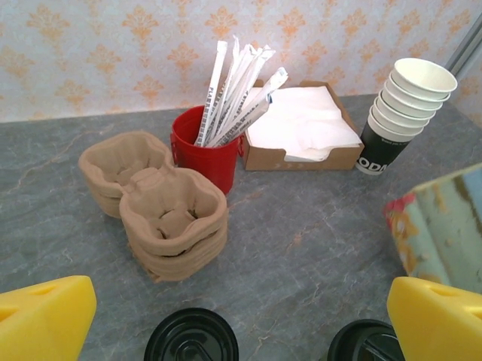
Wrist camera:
A grasp on the brown pulp cup carrier requires a jaw opening of about 10.5 cm.
Looking at the lid located at column 193, row 334 and the brown pulp cup carrier, what sits nearer the lens is the lid.
A string stretched from the lid located at column 193, row 334 to the brown pulp cup carrier located at column 171, row 210 would measure 14.4 cm.
